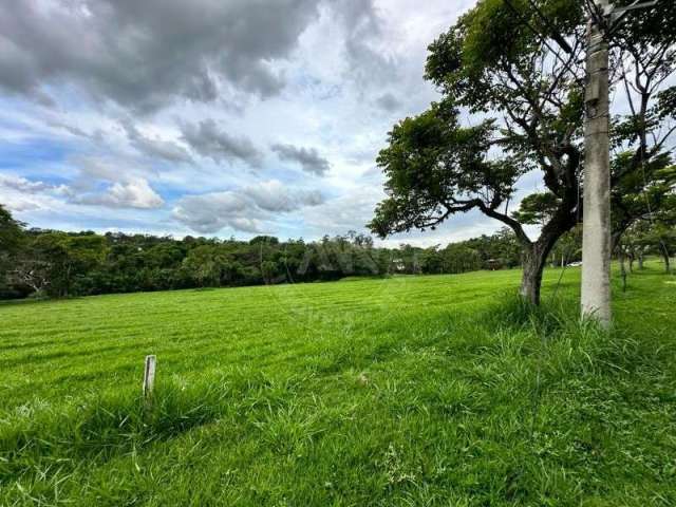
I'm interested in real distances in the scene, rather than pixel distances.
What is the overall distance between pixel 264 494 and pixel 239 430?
75 cm

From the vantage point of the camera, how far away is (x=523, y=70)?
5.04 meters

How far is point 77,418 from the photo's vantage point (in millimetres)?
2182

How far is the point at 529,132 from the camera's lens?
5402mm

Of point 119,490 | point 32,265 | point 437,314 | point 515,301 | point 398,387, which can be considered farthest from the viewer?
point 32,265

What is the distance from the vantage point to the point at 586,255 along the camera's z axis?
147 inches

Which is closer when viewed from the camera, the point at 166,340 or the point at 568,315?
the point at 568,315

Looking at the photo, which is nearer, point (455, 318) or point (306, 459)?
point (306, 459)

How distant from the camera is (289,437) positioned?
7.04 ft

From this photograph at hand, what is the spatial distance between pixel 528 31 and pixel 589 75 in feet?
4.43

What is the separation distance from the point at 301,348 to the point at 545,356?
3493 millimetres

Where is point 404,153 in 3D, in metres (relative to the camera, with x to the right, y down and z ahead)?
(1.35, -2.04, 5.56)

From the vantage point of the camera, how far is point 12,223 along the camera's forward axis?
25.4 meters

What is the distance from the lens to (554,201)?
11375 millimetres

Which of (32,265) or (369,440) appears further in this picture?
(32,265)

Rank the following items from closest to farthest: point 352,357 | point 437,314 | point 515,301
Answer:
point 352,357 < point 515,301 < point 437,314

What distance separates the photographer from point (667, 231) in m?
15.4

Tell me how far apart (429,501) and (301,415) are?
1203 mm

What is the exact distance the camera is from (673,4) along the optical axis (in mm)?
4031

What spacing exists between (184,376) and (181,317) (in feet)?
26.8

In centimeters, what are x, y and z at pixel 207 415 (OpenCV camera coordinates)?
(-119, 148, 248)

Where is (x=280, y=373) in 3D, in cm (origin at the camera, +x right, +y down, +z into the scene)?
(-74, 153, 348)

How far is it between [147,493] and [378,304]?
33.2 feet
